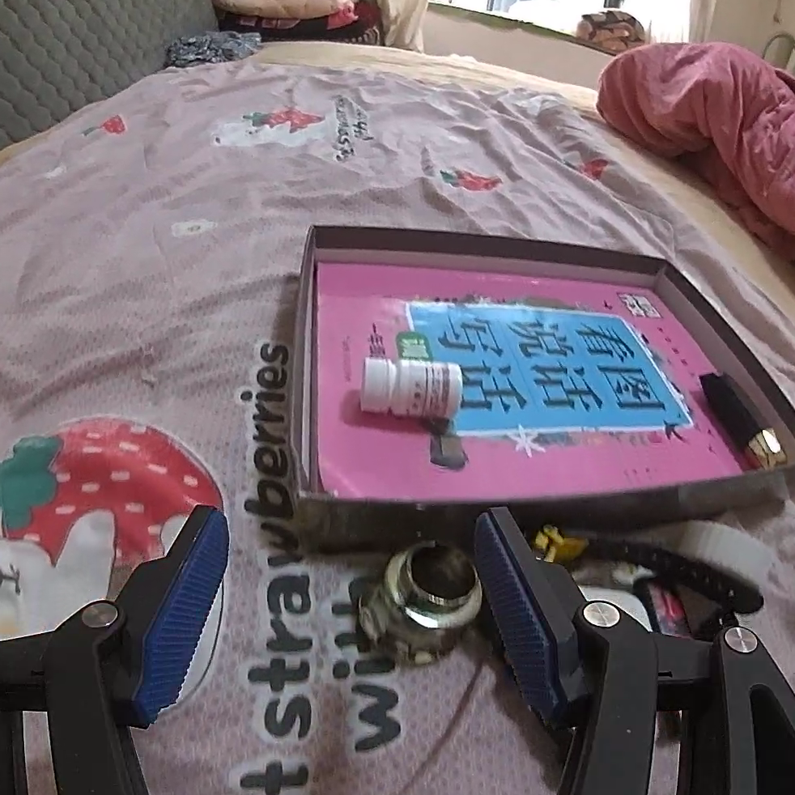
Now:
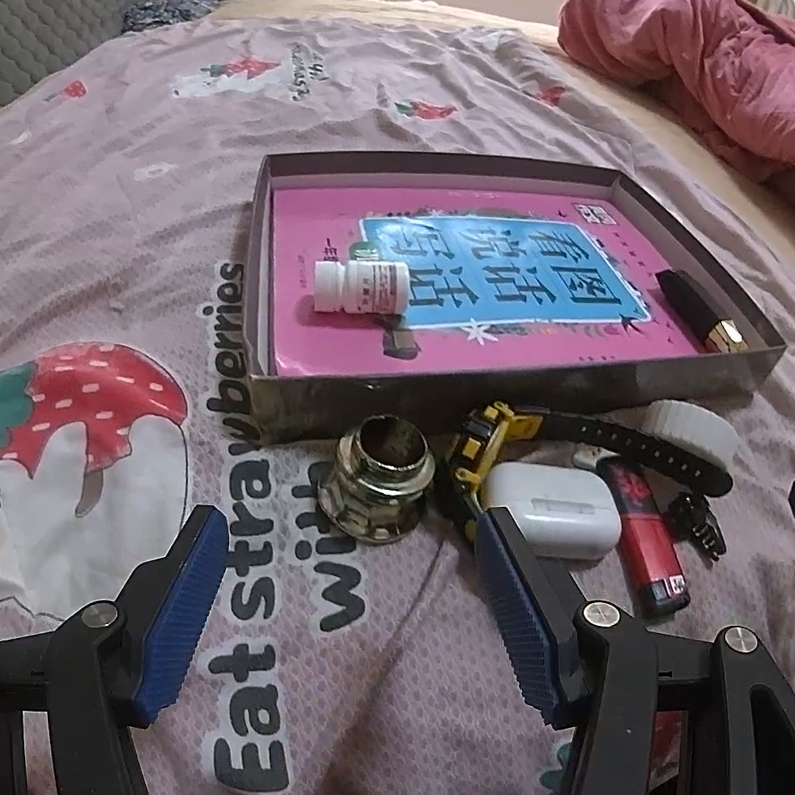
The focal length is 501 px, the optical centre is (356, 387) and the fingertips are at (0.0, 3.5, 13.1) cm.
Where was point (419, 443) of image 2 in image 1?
[469, 573]
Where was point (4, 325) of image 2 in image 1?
[28, 384]
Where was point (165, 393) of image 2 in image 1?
[200, 490]
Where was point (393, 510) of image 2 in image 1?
[438, 638]
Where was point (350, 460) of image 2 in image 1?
[398, 588]
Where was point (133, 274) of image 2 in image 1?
[167, 345]
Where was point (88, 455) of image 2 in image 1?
[116, 550]
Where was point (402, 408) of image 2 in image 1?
[449, 525]
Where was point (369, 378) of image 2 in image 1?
[420, 502]
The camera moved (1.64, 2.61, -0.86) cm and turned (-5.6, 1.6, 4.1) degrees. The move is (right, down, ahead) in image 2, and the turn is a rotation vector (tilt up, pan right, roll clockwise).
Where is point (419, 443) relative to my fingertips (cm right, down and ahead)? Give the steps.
Match in image 1: (469, 573)
Lens distortion: too large to triangulate
Depth by eye ≈ 18.2 cm
Right of the camera = (x − centre x) × depth / focal length = (419 − 356) × 18.2 / 501 = 2.3 cm
Down from the camera = (y − centre y) × depth / focal length = (443 − 387) × 18.2 / 501 = 2.0 cm
Offset = (right, down, depth) − fingertips = (2.3, 2.0, 18.2) − (0.0, 3.5, 13.1) = (2.3, -1.5, 5.1) cm
Is that point where the fingertips would close? no
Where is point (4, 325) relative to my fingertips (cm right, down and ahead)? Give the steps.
Match in image 1: (28, 384)
Lens distortion: too large to triangulate
Depth by eye ≈ 24.2 cm
Right of the camera ≈ -20.9 cm
Down from the camera ≈ -3.7 cm
Offset = (right, down, depth) − fingertips = (-20.9, -3.7, 24.2) − (0.0, 3.5, 13.1) = (-20.9, -7.2, 11.1) cm
Is that point where the fingertips would close? no
